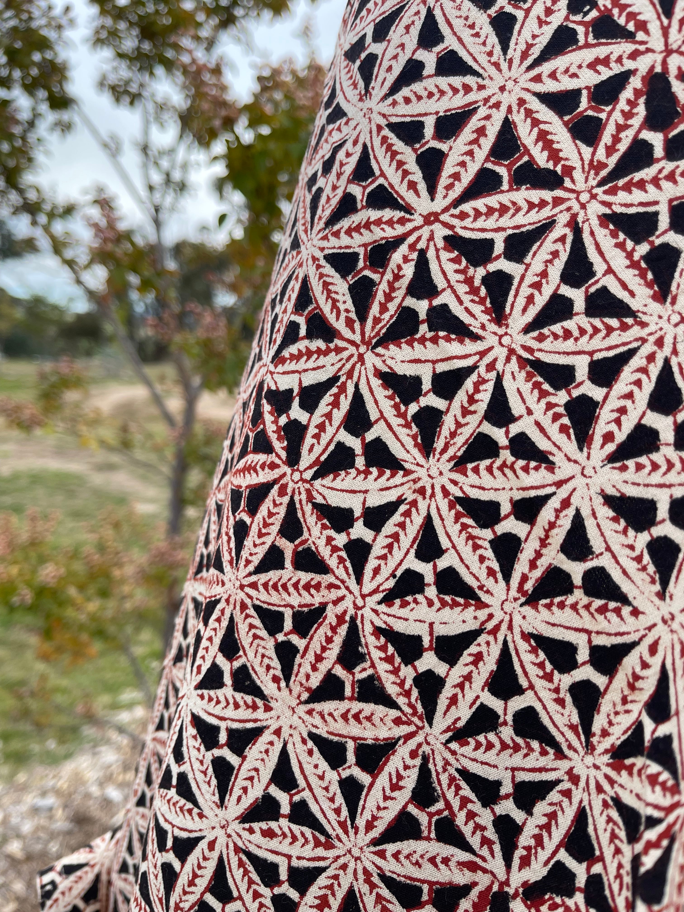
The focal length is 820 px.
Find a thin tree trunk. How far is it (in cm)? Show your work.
Pixel: (181, 485)
Opposite edges: (164, 649), (181, 354)
Apparent size = √((181 − 164)² + (649 − 354)²) = 295 px
Physical size ≈ 95.0 cm
Depth = focal length × physical size / apparent size = 820 × 95.0 / 295 = 264.1 cm
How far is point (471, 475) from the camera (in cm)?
95.1
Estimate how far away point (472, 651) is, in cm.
94.5
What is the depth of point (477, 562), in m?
0.947
